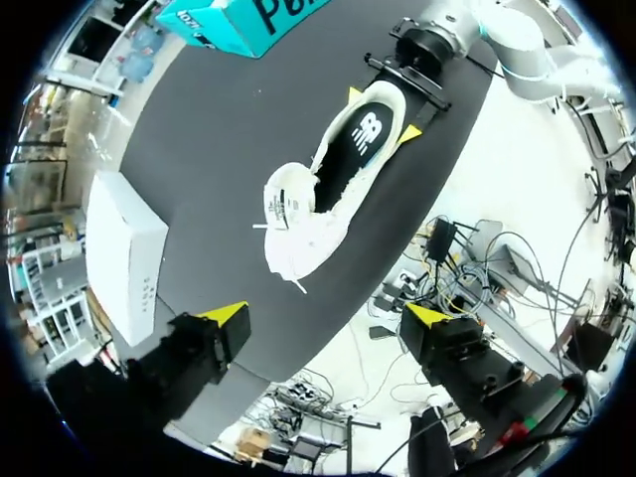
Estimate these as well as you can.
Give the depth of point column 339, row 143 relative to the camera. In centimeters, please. approximately 26.8 cm
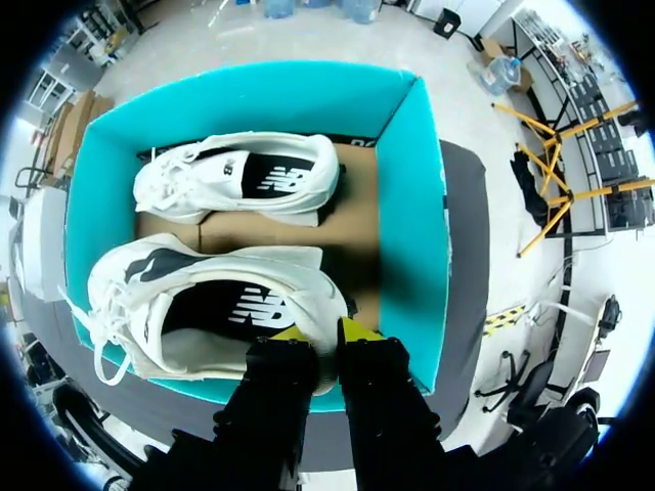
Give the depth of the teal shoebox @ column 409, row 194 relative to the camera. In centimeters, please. approximately 19.4 cm
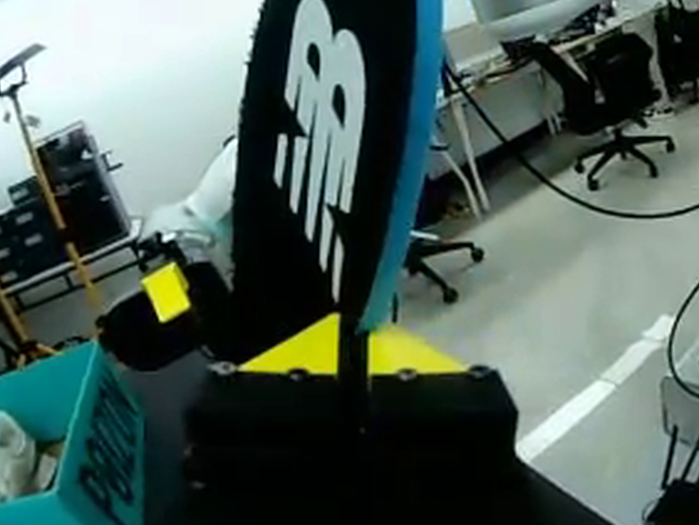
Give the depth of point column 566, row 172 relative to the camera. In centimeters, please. approximately 329.7 cm
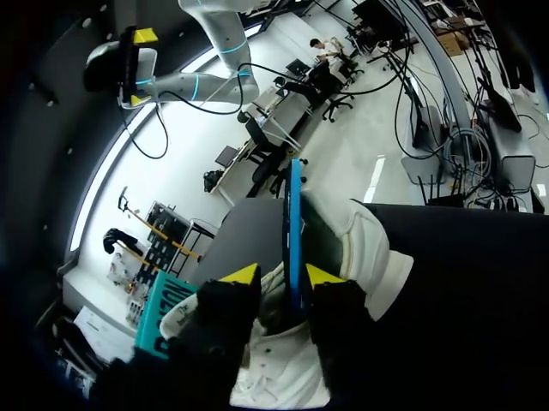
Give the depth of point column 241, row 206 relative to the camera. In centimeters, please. approximately 71.9 cm
